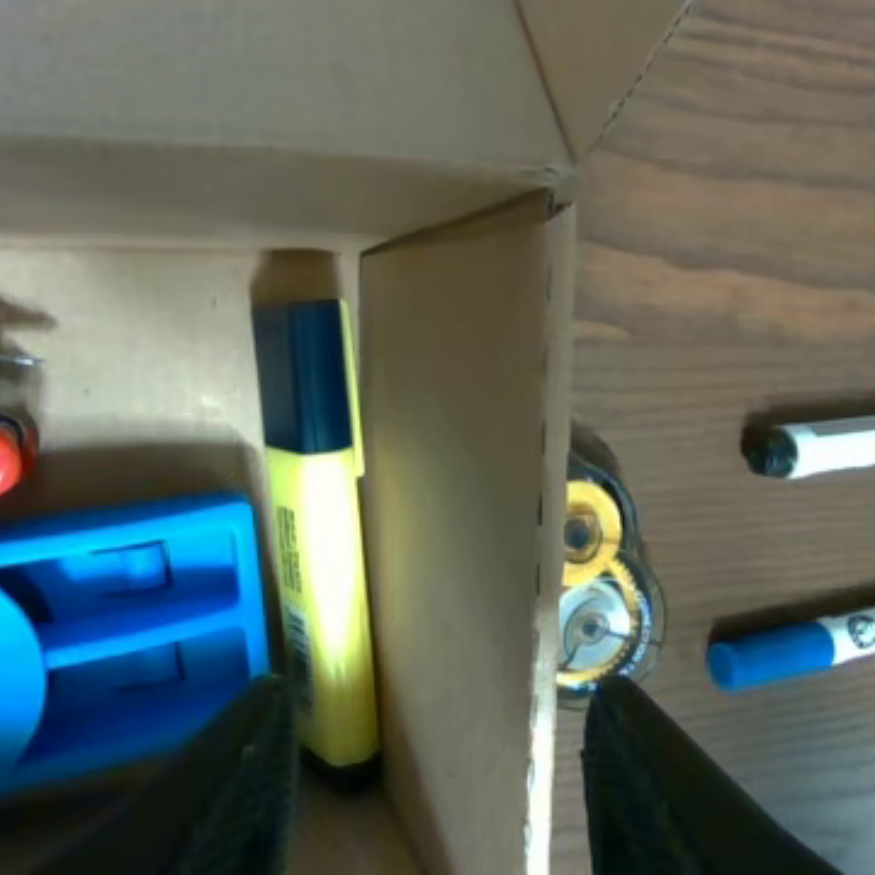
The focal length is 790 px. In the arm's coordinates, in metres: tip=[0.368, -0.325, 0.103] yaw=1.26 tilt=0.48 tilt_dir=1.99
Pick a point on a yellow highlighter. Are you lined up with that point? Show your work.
Yellow highlighter: pixel (307, 356)
Spot straight below the gripper: (284, 535)
Error right in the image ~ 0.005 m
Error up in the image ~ 0.040 m
Image right, in the arm's axes = (cos(yaw), sin(yaw)) = (cos(1.26), sin(1.26)) = (0.306, 0.952)
Image up, in the arm's axes = (-sin(yaw), cos(yaw)) = (-0.952, 0.306)
Move = error right * image right + error up * image up = 0.005 * (0.306, 0.952) + 0.040 * (-0.952, 0.306) = (-0.037, 0.017) m
New position = tip + move = (0.368, -0.325) + (-0.037, 0.017) = (0.331, -0.308) m
Length of the move = sqrt((-0.037)**2 + 0.017**2) = 0.041 m
Lined up (within 0.02 m)? 0.041 >= 0.02, so no
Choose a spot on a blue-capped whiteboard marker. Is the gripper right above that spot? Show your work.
Blue-capped whiteboard marker: pixel (803, 647)
Spot straight below the gripper: (284, 535)
Error right in the image ~ 0.162 m
Error up in the image ~ -0.051 m
Image right, in the arm's axes = (cos(yaw), sin(yaw)) = (cos(1.26), sin(1.26)) = (0.306, 0.952)
Image up, in the arm's axes = (-sin(yaw), cos(yaw)) = (-0.952, 0.306)
Move = error right * image right + error up * image up = 0.162 * (0.306, 0.952) + (-0.051) * (-0.952, 0.306) = (0.098, 0.139) m
New position = tip + move = (0.368, -0.325) + (0.098, 0.139) = (0.466, -0.186) m
Length of the move = sqrt(0.098**2 + 0.139**2) = 0.170 m
Lined up (within 0.02 m)? 0.170 >= 0.02, so no
